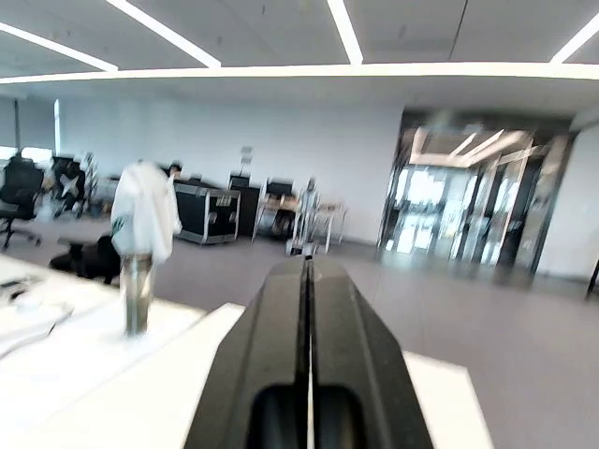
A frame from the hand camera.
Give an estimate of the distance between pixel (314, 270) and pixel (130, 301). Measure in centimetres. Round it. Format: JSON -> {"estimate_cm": 67}
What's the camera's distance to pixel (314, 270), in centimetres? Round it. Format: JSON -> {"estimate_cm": 8}
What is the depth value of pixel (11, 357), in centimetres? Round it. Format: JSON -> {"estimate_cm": 49}
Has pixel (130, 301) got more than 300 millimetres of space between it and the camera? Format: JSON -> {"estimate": true}
